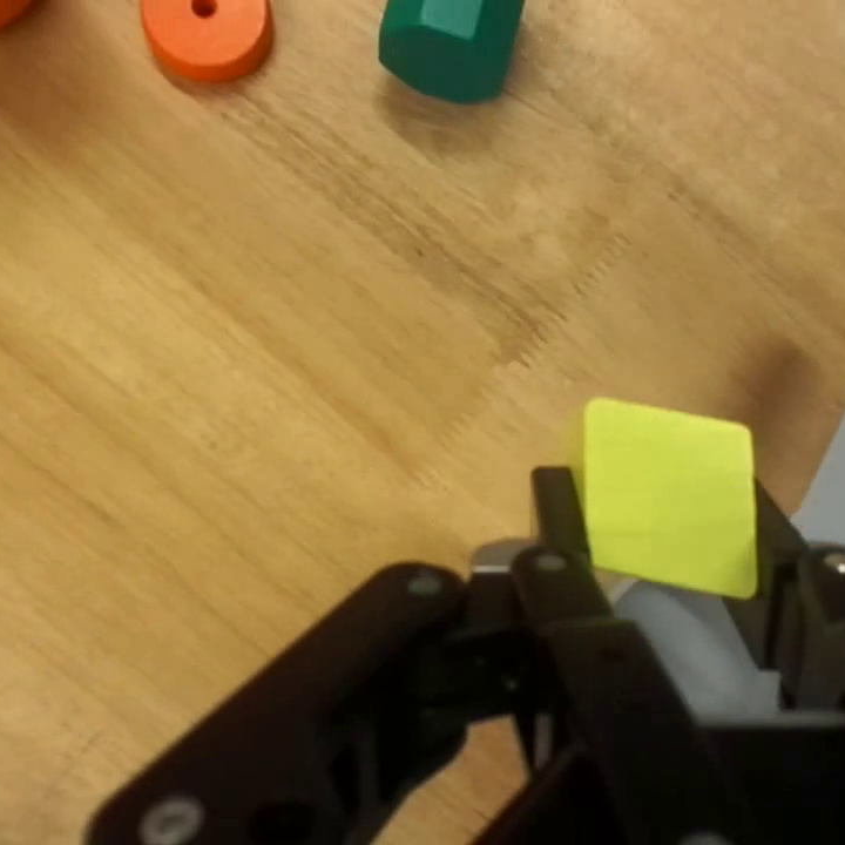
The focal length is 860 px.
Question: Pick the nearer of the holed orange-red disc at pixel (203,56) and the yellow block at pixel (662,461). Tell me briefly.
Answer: That would be the yellow block.

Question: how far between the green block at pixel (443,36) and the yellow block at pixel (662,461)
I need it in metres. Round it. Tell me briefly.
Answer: Close to 0.14 m.

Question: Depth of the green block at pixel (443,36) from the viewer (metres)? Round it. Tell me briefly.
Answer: Looks like 0.23 m.

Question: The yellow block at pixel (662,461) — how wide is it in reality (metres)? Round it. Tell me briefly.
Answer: Probably around 0.03 m.

